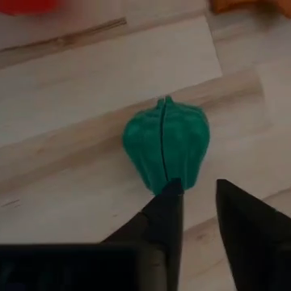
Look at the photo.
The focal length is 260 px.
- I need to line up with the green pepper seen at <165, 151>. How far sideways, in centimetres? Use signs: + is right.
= -1.6
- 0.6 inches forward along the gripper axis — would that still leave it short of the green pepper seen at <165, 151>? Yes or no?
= Yes
